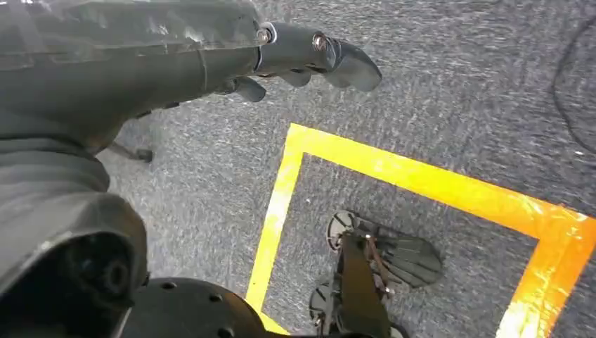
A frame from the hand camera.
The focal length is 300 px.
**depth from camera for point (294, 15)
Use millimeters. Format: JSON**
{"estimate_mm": 707}

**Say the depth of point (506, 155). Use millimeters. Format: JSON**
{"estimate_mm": 485}

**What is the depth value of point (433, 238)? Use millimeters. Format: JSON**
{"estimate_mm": 548}

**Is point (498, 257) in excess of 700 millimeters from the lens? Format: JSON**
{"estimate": false}

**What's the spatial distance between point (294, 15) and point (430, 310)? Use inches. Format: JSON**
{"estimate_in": 27.3}

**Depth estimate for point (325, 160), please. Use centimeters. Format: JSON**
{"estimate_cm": 67.0}

